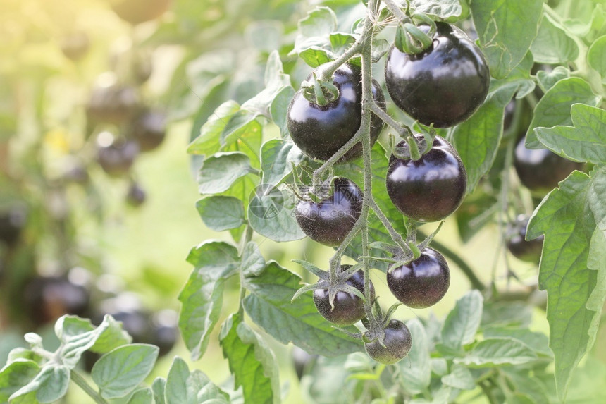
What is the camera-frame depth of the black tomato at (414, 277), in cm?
78.0
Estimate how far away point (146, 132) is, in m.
1.64
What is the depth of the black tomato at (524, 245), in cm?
94.4
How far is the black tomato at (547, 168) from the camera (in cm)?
91.0
